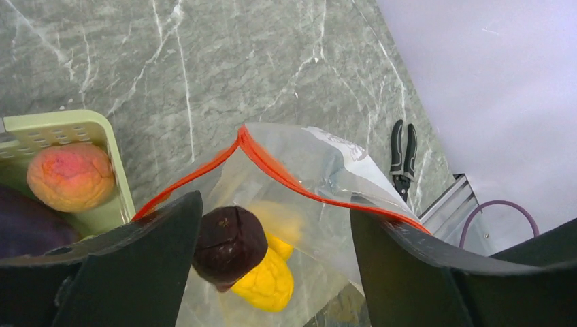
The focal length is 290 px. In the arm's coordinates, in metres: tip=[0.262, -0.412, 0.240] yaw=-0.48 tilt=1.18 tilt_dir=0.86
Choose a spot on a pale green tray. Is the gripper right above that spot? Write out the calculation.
Pale green tray: pixel (30, 132)
Where the gripper would land: (186, 217)
Offset right in the picture ≈ -0.134 m
Offset up in the picture ≈ 0.054 m
Picture right, in the arm's axes = (cos(yaw), sin(yaw)) = (cos(-0.48), sin(-0.48)) = (0.887, -0.462)
Picture up, in the arm's axes = (-sin(yaw), cos(yaw)) = (0.462, 0.887)
Move = offset right × picture right + offset up × picture up = -0.134 × (0.887, -0.462) + 0.054 × (0.462, 0.887) = (-0.094, 0.110) m
New position = tip + move = (0.262, -0.412) + (-0.094, 0.110) = (0.168, -0.302) m
Length of the move = √((-0.094)² + 0.110²) = 0.145 m
Lined up (within 0.02 m)? 0.145 ≥ 0.02, so no
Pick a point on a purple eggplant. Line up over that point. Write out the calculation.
Purple eggplant: pixel (37, 231)
Where the gripper would land: (186, 217)
Offset right in the picture ≈ -0.124 m
Offset up in the picture ≈ -0.019 m
Picture right, in the arm's axes = (cos(yaw), sin(yaw)) = (cos(-0.48), sin(-0.48)) = (0.887, -0.462)
Picture up, in the arm's axes = (-sin(yaw), cos(yaw)) = (0.462, 0.887)
Move = offset right × picture right + offset up × picture up = -0.124 × (0.887, -0.462) + (-0.019) × (0.462, 0.887) = (-0.119, 0.040) m
New position = tip + move = (0.262, -0.412) + (-0.119, 0.040) = (0.143, -0.372) m
Length of the move = √((-0.119)² + 0.040²) = 0.126 m
Lined up already (within 0.02 m)? 0.126 ≥ 0.02, so no
